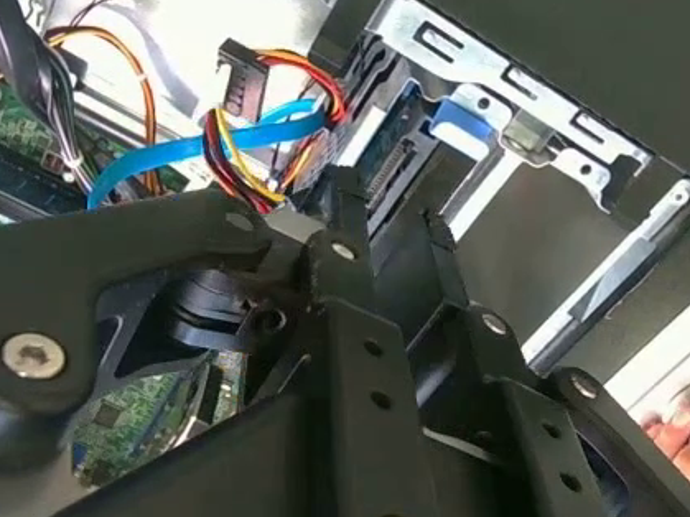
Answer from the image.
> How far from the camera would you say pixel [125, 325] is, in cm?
About 9.4 centimeters from the camera.
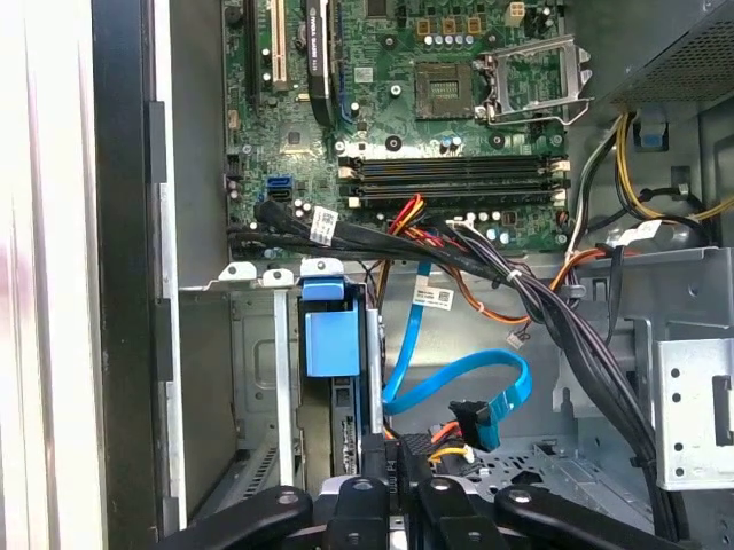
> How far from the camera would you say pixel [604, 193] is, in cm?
About 33.7 centimeters from the camera.
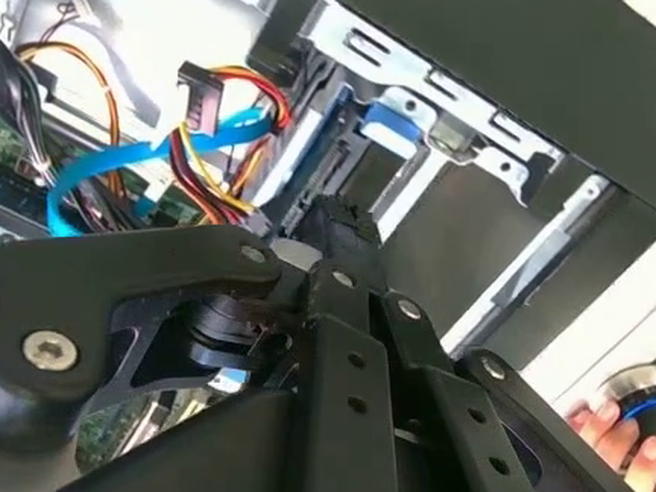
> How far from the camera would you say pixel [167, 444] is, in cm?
About 6.9 centimeters from the camera.
